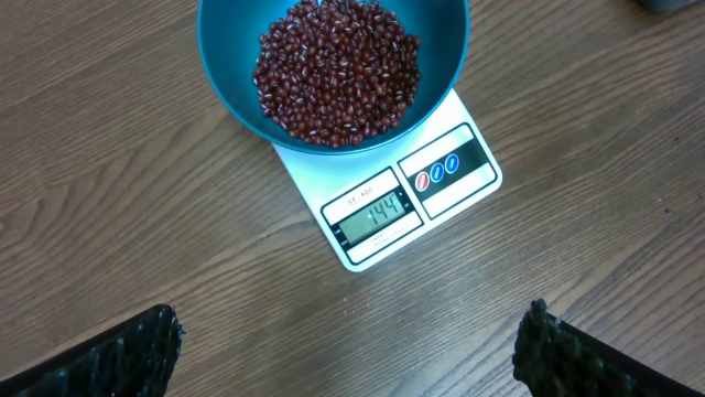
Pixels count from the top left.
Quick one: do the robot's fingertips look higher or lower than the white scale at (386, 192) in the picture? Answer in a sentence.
The robot's fingertips are lower in the picture.
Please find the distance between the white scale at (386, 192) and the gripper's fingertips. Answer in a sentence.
Distance is 203 mm.
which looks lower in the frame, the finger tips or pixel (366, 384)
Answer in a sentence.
Pixel (366, 384) is lower in the frame.
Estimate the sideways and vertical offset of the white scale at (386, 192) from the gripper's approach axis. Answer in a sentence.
Aligning the claw with the white scale at (386, 192) in gripper coordinates takes 26 mm to the right and 51 mm down.
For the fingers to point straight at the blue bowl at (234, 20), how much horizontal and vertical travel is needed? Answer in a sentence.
Shift 83 mm to the left and 75 mm up.
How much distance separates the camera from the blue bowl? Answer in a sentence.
That's 247 mm.
